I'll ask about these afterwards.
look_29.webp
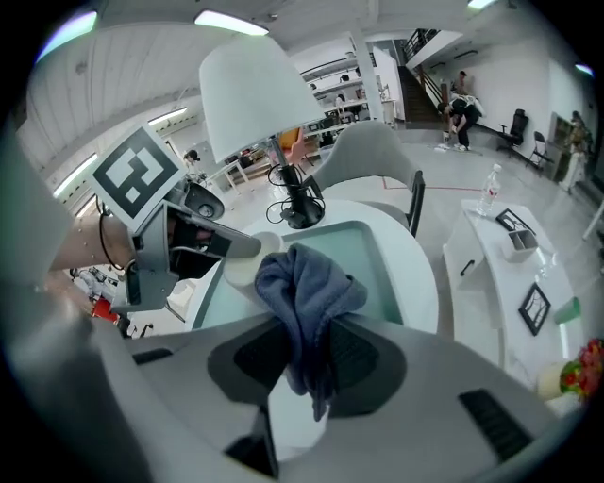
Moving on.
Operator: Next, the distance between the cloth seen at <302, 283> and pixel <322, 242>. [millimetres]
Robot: 181 mm
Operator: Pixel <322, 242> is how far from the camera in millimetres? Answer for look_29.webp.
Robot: 273 mm
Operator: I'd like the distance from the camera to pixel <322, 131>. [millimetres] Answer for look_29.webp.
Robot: 2575 mm
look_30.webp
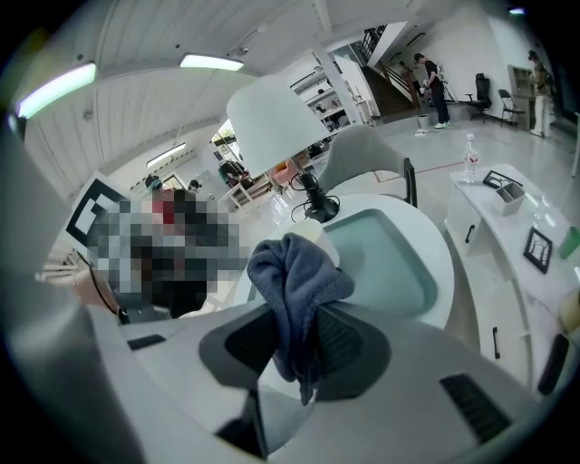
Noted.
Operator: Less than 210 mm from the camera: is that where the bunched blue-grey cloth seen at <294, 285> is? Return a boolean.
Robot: True
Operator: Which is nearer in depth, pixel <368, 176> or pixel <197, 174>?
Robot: Pixel <368, 176>
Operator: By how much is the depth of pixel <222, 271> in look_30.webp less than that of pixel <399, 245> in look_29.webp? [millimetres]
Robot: 73 mm
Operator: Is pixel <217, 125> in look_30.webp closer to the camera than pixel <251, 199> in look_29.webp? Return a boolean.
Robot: False
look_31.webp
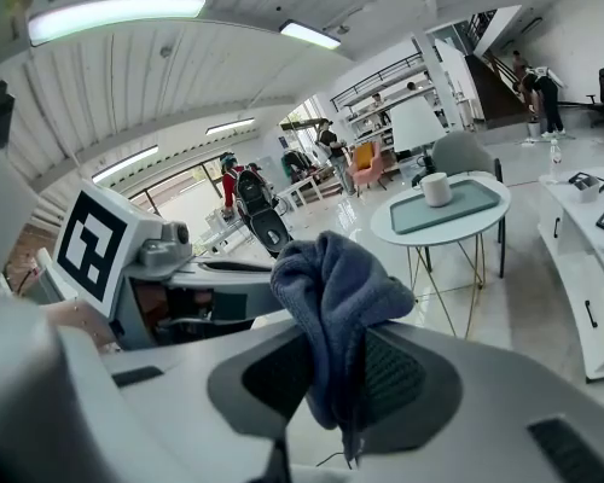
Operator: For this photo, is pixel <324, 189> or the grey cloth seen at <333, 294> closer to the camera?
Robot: The grey cloth seen at <333, 294>
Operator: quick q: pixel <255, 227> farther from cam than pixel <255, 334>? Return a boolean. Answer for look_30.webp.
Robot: True
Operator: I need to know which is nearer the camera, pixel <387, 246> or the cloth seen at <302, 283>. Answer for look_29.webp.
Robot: The cloth seen at <302, 283>
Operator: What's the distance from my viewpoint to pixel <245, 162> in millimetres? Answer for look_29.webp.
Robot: 3501 mm
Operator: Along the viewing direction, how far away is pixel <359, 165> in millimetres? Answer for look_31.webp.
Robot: 3008 mm
